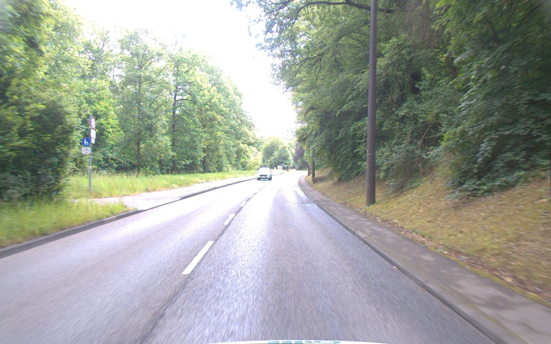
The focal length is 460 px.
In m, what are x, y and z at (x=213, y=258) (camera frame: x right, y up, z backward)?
(-1.16, -1.47, -8.05)

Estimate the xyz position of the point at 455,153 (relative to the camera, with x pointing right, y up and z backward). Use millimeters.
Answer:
(5027, 434, -13265)

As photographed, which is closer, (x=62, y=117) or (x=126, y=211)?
(x=62, y=117)

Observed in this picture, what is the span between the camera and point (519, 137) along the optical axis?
401 inches

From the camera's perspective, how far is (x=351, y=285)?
6328 mm

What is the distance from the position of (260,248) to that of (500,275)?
14.4 ft

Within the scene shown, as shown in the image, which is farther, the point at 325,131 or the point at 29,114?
the point at 325,131

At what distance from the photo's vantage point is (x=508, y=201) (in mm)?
9440

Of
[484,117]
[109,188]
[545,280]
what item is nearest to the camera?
[545,280]

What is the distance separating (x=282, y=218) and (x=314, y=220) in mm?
1007

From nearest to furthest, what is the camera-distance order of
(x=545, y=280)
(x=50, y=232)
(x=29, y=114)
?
(x=545, y=280)
(x=50, y=232)
(x=29, y=114)

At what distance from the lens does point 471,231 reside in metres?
8.92

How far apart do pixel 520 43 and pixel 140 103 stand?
114 ft

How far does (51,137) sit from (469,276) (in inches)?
468

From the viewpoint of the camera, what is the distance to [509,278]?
614 centimetres

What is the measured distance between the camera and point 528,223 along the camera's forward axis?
25.9ft

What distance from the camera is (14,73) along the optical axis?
12669 millimetres

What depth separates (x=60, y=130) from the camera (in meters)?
13.8

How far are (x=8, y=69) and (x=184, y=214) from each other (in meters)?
6.54

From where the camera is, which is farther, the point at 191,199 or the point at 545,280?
the point at 191,199

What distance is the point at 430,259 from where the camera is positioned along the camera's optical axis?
754cm

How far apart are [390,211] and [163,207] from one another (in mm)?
9181

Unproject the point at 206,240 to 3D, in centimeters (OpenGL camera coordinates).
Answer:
(-160, -147, -1007)
